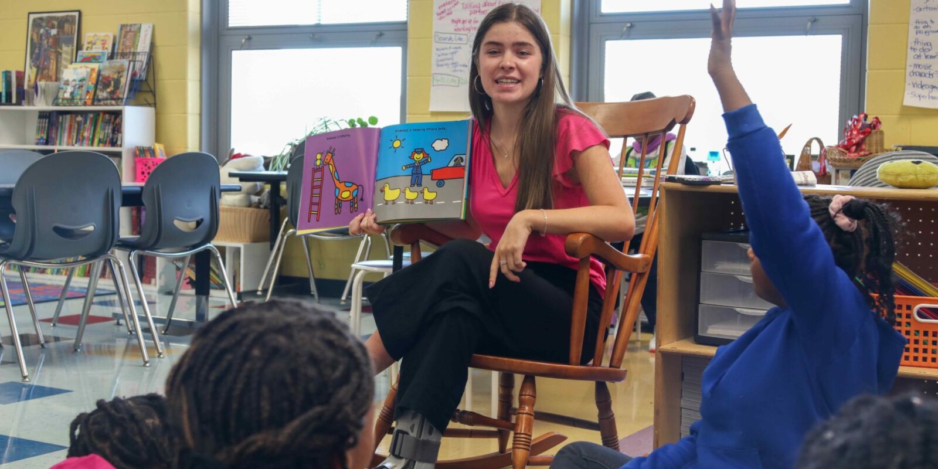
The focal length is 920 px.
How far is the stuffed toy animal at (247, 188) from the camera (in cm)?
550.4
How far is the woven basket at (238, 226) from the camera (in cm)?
535.2
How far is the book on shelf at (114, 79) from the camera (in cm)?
579.7
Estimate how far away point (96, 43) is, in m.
5.992
